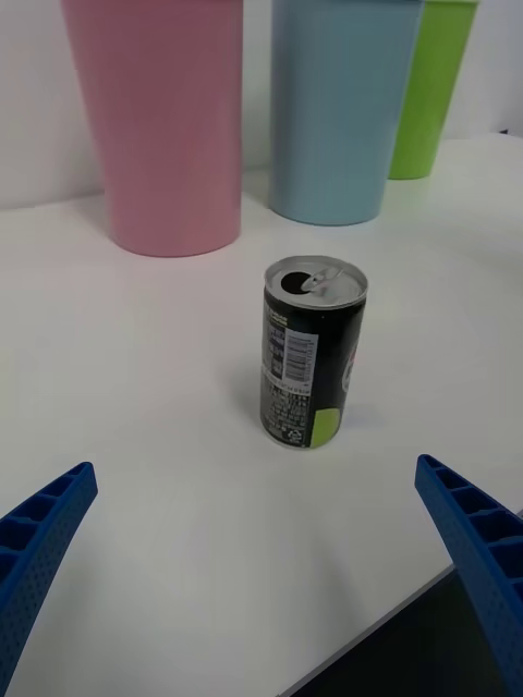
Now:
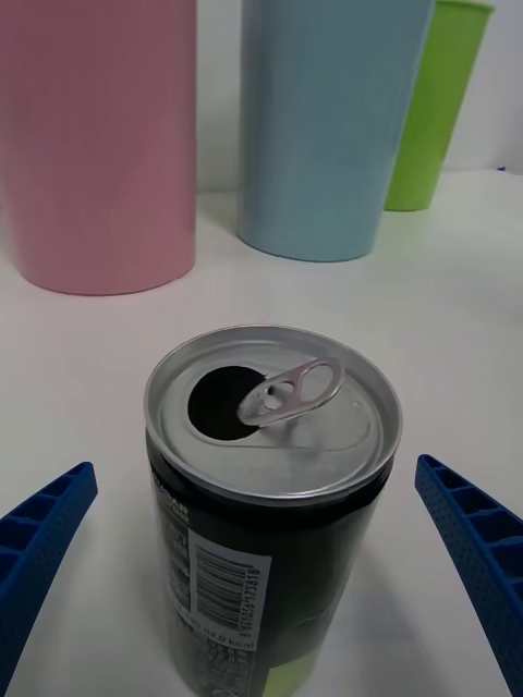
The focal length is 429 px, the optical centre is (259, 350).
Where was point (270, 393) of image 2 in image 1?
[314, 280]
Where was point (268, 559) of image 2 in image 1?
[317, 336]
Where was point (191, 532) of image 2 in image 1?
[286, 329]
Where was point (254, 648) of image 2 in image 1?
[309, 394]
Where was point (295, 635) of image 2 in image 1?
[327, 388]
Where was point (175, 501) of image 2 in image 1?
[280, 316]
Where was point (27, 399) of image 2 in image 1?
[150, 321]
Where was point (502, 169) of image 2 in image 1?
[505, 132]
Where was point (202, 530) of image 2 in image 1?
[291, 326]
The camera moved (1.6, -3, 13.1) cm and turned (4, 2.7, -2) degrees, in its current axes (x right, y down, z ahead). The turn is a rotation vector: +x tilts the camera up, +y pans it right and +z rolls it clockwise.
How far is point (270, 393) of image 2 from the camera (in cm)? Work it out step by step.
In image 1: (314, 280)
Lens distortion: small
Without the rotation = (314, 280) rotated by (-4, -2.7, 2) degrees = (295, 312)
Disparity in y = 312 − 393 = -81 px
Pixels from centre = 312 − 350 = -38 px
Depth = (focal length × move down − pixels from centre × move ahead) ÷ disparity = (429 × (-3) − (-38) × 13.1) ÷ (-81) = (-1287 − (-497.8)) ÷ (-81) = -789.2 ÷ (-81) = 9.7 cm
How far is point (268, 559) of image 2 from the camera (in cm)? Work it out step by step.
In image 1: (317, 336)
Lens distortion: small
Without the rotation = (317, 336) rotated by (-4, -2.7, 2) degrees = (296, 368)
Disparity in y = 368 − 559 = -191 px
Pixels from centre = 368 − 350 = 18 px
Depth = (focal length × move down − pixels from centre × move ahead) ÷ disparity = (429 × (-3) − 18 × 13.1) ÷ (-191) = (-1287 − 235.8) ÷ (-191) = -1522.8 ÷ (-191) = 8.0 cm
